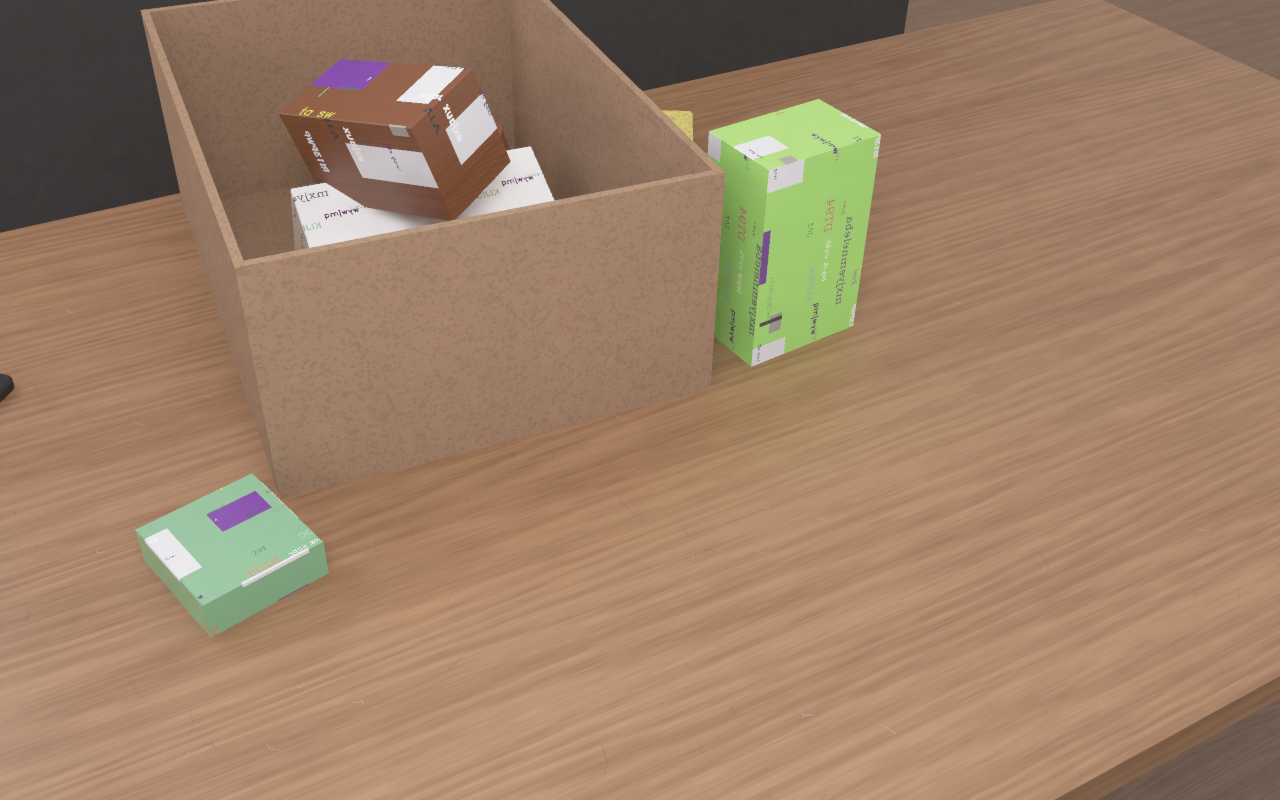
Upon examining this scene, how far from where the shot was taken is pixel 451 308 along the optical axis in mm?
790

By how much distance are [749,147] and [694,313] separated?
0.116m

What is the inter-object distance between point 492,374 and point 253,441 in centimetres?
17.0

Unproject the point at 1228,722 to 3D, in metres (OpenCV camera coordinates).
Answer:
(0.326, 0.179, 0.725)

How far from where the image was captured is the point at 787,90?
1.316m

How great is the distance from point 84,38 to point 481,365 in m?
0.764

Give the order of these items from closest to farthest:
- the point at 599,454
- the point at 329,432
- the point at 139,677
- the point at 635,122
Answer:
the point at 139,677
the point at 329,432
the point at 599,454
the point at 635,122

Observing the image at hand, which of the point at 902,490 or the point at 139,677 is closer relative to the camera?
the point at 139,677

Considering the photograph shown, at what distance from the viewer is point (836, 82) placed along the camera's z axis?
1.333 metres

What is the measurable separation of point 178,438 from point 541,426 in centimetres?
23.9

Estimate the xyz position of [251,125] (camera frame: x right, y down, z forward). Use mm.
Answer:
(-322, -228, 1086)

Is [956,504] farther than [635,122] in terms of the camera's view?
No

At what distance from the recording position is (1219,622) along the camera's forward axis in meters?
0.754

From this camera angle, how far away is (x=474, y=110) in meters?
0.849

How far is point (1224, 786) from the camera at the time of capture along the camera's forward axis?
148.6 cm

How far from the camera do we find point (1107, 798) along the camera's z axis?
1470 millimetres

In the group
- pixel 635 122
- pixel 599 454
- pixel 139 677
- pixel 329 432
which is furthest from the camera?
pixel 635 122

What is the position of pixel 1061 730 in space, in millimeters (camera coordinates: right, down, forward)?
(222, 174, 690)

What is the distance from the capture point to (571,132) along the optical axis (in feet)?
3.429

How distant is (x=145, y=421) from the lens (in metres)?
0.878

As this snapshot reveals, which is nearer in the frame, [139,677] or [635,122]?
[139,677]

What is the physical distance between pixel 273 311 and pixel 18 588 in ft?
0.720

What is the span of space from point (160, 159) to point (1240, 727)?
1403mm
